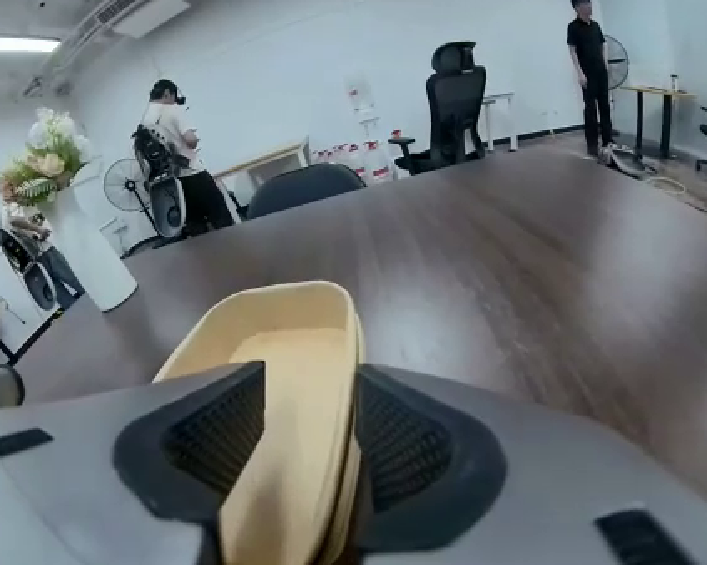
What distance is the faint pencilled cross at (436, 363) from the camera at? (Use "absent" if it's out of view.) absent
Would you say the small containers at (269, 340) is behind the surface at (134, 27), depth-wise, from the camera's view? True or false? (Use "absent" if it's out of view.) false
